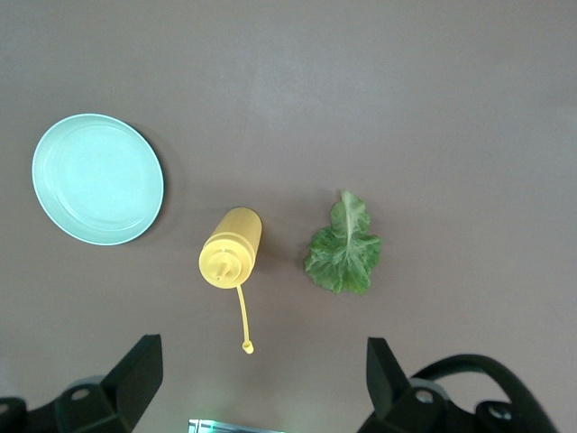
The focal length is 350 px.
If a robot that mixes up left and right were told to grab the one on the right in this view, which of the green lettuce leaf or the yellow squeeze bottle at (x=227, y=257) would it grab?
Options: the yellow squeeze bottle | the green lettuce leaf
the yellow squeeze bottle
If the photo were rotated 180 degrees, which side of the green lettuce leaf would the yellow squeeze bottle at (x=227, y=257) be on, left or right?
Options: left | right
right
